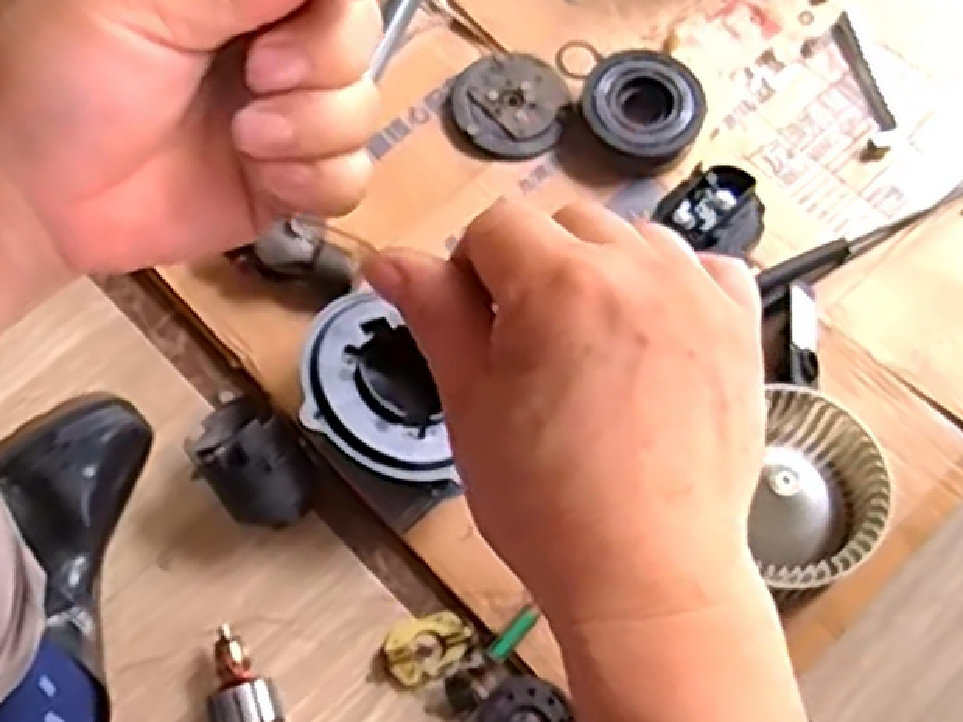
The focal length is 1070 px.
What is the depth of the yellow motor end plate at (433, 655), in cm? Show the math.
Edges: (383, 665), (474, 629)
Actual size ≈ 7.1 cm
Size in pixels = √((474 − 383)² + (665 − 629)²) = 98 px
Distance from the camera = focal length × actual size ÷ size in pixels = 1070 × 7.1 ÷ 98 = 77.5 cm
